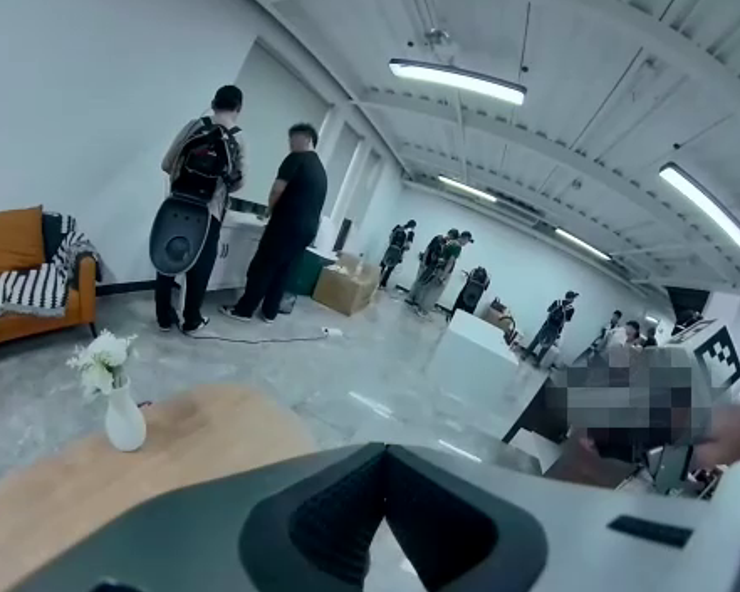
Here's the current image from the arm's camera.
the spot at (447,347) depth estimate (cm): 221.9
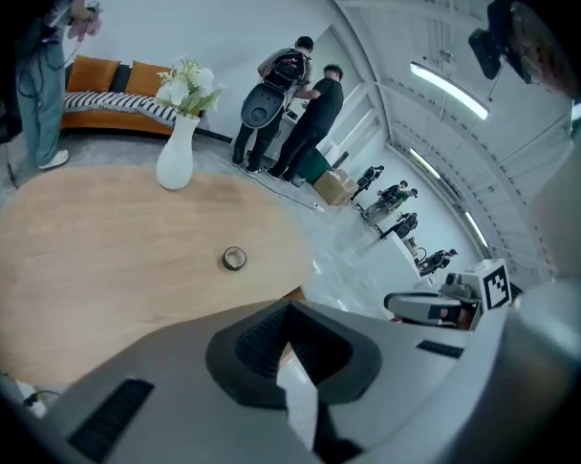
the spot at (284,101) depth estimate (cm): 102.9
